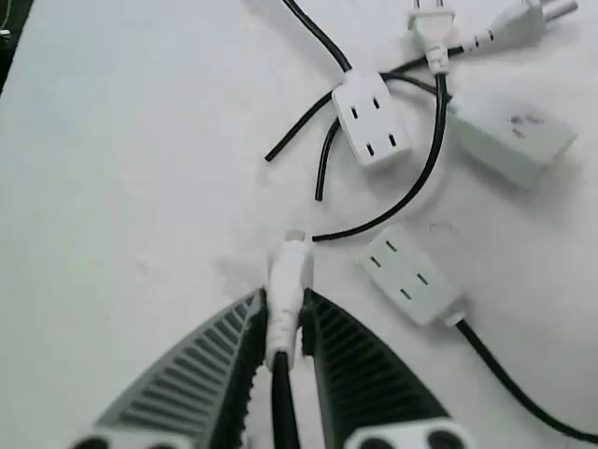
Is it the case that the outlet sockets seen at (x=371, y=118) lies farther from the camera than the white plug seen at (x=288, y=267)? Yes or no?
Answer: yes
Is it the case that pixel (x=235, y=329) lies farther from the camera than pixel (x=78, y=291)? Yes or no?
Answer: no
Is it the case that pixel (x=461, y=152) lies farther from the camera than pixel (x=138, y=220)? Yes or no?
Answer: no
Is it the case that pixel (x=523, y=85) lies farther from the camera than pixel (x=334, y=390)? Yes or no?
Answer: yes
